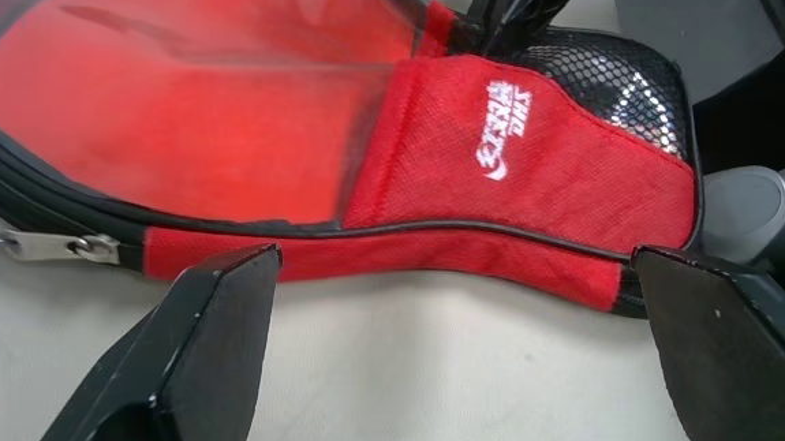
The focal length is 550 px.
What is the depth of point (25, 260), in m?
0.154
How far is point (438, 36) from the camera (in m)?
0.233
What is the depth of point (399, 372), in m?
0.165
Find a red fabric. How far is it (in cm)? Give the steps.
Pixel: (574, 276)
Edges: (145, 243), (619, 275)
Span in pixels = sqrt((619 - 145)^2 + (275 - 243)^2) = 475 px
Actual span ≈ 14.5 cm
Distance from the camera = focal length * actual span / span in pixels = 550 * 14.5 / 475 = 16.8 cm
